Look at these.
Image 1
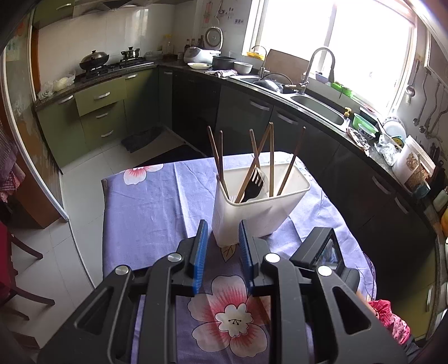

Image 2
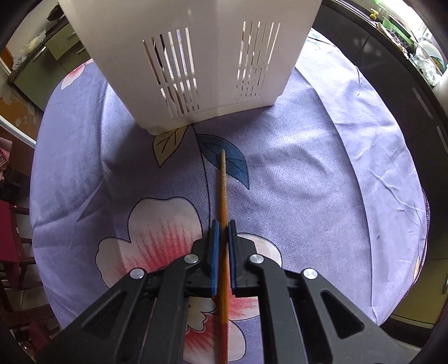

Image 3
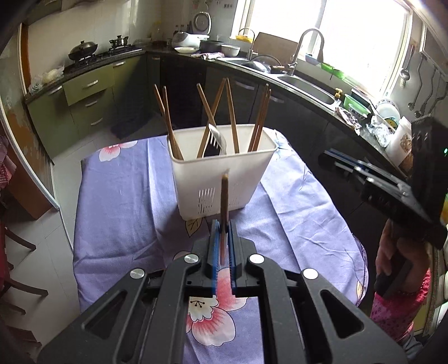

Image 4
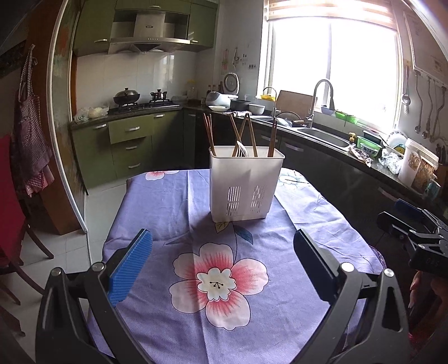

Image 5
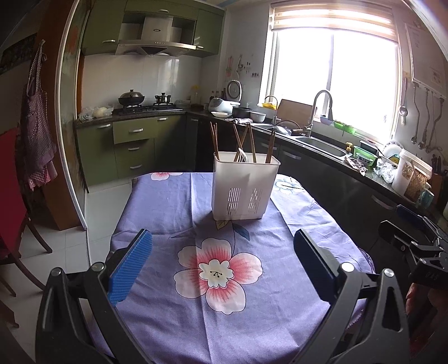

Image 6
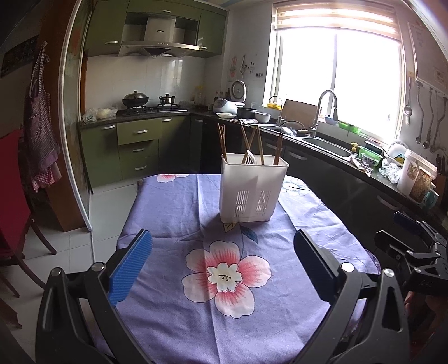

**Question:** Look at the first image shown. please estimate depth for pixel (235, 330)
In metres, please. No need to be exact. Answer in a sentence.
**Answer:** Pixel (235, 330) sits 0.22 m from the camera.

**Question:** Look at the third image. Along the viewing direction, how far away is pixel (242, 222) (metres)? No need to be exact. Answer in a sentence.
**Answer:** The depth of pixel (242, 222) is 0.33 m.

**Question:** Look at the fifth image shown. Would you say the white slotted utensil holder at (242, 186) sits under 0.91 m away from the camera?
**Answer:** Yes.

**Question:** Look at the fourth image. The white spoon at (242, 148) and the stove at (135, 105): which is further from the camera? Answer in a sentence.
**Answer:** Looking at the white spoon at (242, 148) and the stove at (135, 105), the one further back is the stove.

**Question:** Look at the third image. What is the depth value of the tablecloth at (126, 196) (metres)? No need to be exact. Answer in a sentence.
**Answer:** Seen from the camera, the tablecloth at (126, 196) lies at a depth of 0.32 m.

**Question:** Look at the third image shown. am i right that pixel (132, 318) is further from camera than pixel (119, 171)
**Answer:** No.

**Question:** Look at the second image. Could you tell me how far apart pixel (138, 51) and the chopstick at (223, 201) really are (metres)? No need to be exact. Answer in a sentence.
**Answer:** The estimated distance from the chopstick at (223, 201) to pixel (138, 51) is 0.12 m.

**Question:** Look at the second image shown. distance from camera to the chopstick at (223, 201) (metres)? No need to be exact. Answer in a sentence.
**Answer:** From where the picture was taken, the chopstick at (223, 201) is about 0.13 m away.

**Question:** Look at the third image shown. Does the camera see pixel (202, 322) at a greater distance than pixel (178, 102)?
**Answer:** No.

